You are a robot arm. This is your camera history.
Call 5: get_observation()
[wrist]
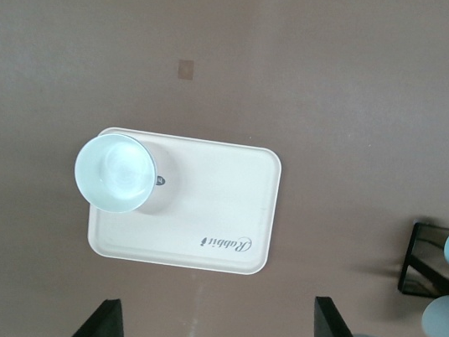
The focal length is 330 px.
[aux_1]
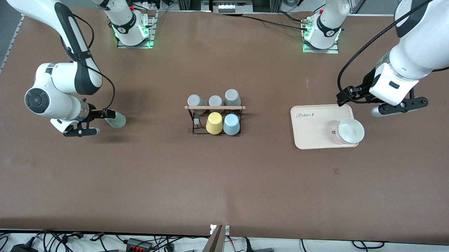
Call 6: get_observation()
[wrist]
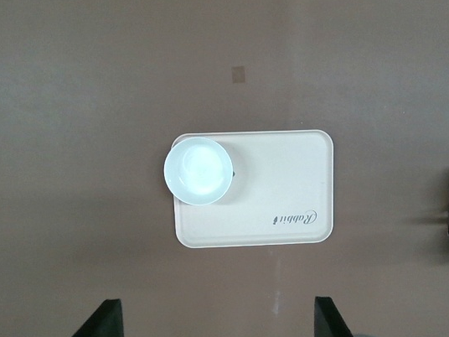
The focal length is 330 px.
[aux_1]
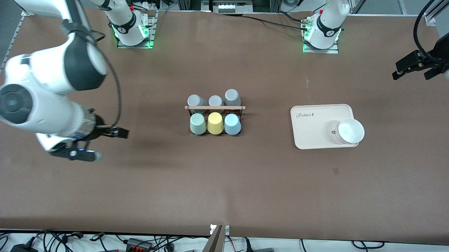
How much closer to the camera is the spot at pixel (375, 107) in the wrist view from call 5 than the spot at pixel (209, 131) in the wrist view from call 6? 92 mm
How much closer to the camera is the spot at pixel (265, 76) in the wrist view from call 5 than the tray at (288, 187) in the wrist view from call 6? 101 mm
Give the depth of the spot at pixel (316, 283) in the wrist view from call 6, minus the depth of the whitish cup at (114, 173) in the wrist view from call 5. 110 mm
